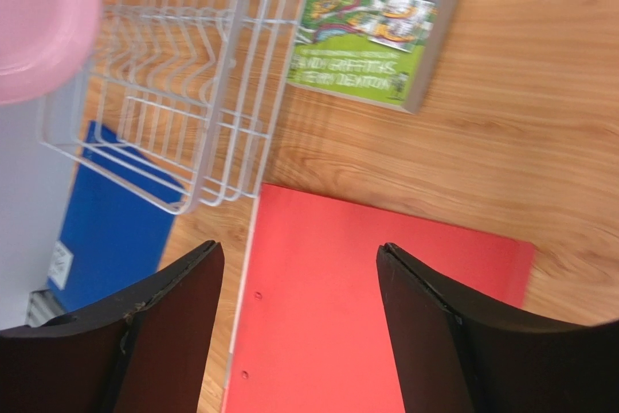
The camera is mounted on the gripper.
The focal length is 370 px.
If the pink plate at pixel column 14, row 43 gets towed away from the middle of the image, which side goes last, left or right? right
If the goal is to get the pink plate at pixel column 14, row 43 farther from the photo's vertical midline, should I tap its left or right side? right
